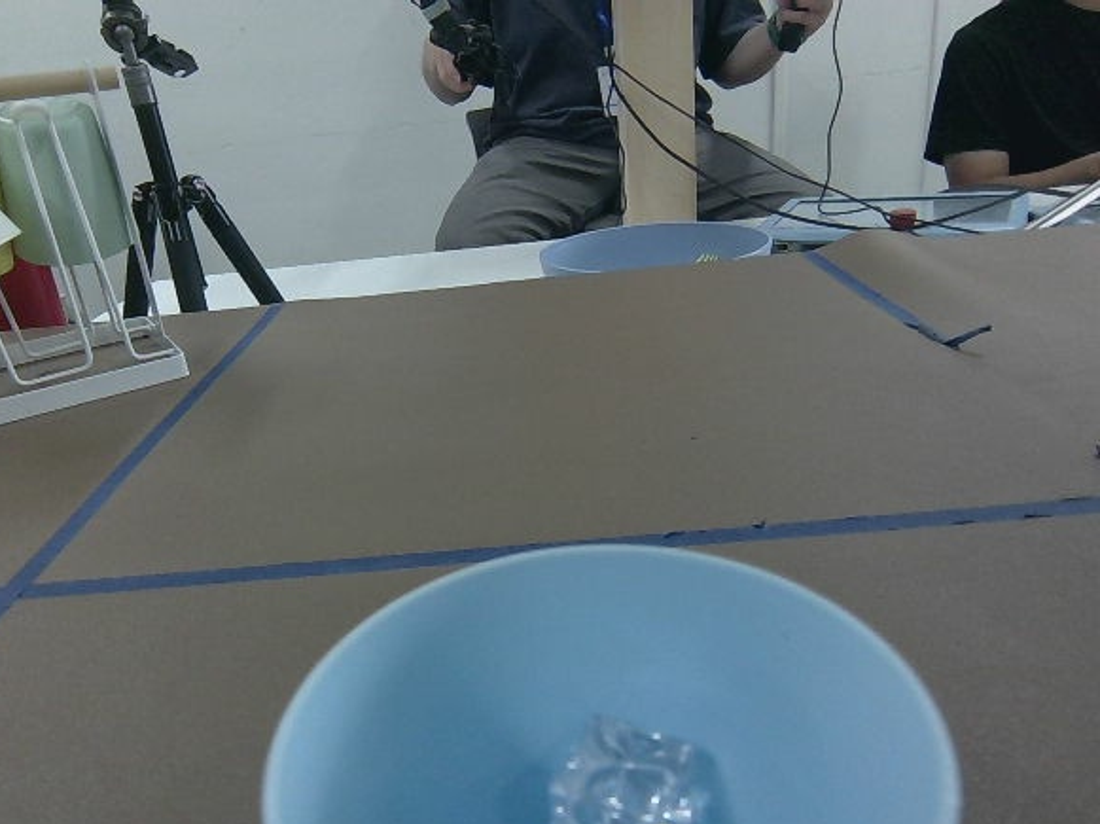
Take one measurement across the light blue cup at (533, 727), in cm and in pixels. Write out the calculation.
Actual size ≈ 7.9 cm
Edge pixels: (279, 727), (945, 727)
Size in the image = 945 - 279 = 666 px
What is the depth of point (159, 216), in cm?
78.4
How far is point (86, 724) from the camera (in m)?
0.249
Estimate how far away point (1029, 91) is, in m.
1.452
